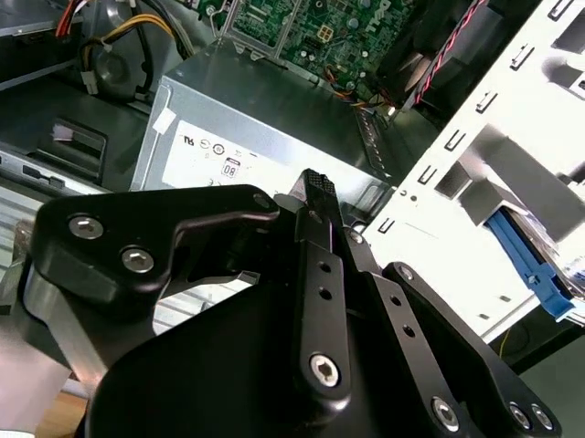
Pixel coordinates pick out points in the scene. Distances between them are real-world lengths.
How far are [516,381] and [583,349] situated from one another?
2.012 metres

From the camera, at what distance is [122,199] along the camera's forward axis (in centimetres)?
8.6

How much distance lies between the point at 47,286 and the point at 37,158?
178mm

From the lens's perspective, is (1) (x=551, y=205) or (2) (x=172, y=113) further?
(1) (x=551, y=205)

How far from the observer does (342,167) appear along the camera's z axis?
0.208 m

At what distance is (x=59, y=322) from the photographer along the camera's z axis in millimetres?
72

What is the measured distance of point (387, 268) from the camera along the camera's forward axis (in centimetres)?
12.1

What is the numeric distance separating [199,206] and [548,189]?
286mm

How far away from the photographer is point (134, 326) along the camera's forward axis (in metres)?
0.071

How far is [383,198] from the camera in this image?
212 mm

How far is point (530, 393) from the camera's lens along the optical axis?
0.086 m

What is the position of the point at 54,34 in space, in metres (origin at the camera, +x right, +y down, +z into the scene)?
(-0.179, -0.139, 0.270)

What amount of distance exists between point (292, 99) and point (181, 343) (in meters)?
0.216

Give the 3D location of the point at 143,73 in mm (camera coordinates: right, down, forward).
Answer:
(-136, -132, 329)

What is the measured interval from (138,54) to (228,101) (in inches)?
7.11

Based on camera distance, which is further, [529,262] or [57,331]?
[529,262]

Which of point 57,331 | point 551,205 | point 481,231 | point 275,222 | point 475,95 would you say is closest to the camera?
point 57,331

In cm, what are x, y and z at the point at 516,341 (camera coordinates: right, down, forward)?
(108.5, 60.0, 172.0)

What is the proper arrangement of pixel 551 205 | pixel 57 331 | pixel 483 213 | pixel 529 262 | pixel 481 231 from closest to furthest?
pixel 57 331 → pixel 551 205 → pixel 529 262 → pixel 483 213 → pixel 481 231

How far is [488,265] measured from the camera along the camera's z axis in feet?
1.458

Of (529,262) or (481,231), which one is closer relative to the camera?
(529,262)

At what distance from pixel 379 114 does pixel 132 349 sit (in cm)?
30.1

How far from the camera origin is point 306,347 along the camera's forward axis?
66 mm
